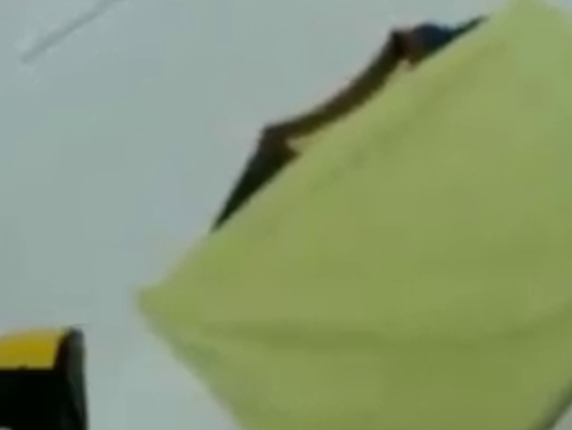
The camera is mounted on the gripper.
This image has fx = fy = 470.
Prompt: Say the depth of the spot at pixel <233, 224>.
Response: Its depth is about 27.3 cm.

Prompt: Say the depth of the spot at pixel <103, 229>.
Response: Its depth is about 29.3 cm.

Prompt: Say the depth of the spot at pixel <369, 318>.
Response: Its depth is about 23.0 cm.

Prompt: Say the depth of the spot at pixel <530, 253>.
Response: Its depth is about 22.5 cm.

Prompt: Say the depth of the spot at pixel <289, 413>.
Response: Its depth is about 21.5 cm.

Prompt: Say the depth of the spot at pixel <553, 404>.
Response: Its depth is about 18.7 cm.

